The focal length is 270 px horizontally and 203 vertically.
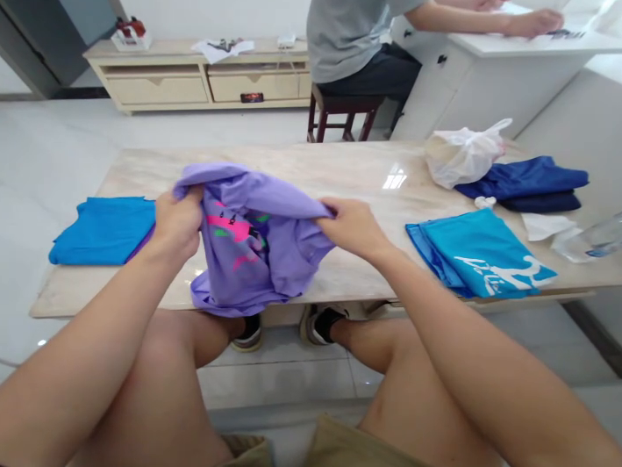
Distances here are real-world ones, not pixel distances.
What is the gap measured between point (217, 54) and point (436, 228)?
1820mm

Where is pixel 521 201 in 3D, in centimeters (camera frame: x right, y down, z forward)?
(51.6, -10.2, 73.8)

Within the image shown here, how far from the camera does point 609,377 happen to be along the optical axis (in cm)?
92.8

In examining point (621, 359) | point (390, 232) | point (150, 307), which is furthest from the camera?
point (621, 359)

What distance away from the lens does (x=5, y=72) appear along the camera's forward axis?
180.5 cm

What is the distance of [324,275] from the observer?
578 mm

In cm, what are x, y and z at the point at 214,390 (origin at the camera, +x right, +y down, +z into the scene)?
(-29.5, 63.5, 77.9)

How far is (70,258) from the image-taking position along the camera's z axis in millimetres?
540

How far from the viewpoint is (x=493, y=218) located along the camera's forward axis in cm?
66.2

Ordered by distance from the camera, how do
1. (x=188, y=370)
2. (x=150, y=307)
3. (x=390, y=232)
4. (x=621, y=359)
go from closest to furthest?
(x=150, y=307)
(x=188, y=370)
(x=390, y=232)
(x=621, y=359)

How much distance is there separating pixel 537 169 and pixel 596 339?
2.688ft

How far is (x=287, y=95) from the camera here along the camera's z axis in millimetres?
1874

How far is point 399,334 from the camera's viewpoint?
39.7 cm

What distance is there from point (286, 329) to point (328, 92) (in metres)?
1.430

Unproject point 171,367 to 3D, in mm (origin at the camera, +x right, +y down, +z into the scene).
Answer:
(-157, 199, 284)

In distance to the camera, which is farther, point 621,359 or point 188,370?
point 621,359

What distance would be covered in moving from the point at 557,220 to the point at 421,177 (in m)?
0.343

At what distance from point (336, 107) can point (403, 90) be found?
29.5 centimetres

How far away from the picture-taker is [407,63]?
3.850 feet

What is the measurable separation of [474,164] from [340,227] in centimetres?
56.7

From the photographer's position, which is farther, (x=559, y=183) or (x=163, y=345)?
(x=559, y=183)

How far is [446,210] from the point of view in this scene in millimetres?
764

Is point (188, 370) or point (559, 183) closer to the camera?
point (188, 370)
